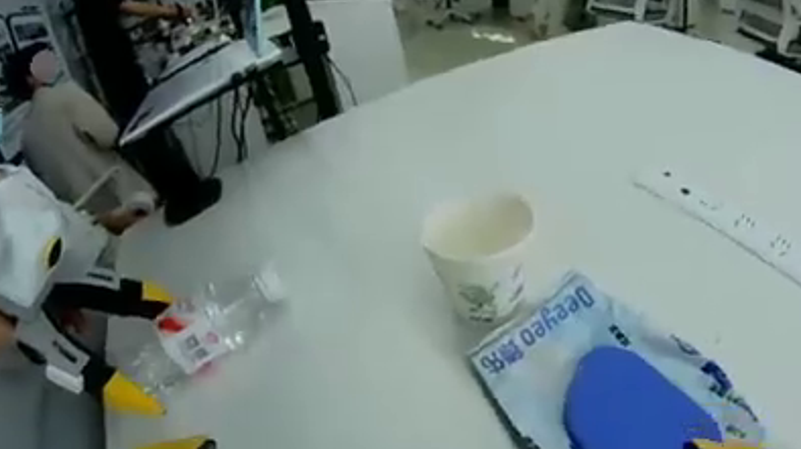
Which half, bottom or top, does the bottle at x=210, y=324 occupy after the frame is given a three-quarter turn clockwise?
Answer:
bottom
Of the paper cup or the bottle at x=210, y=324, which would a right-moving sweep hit last?
Answer:
the paper cup
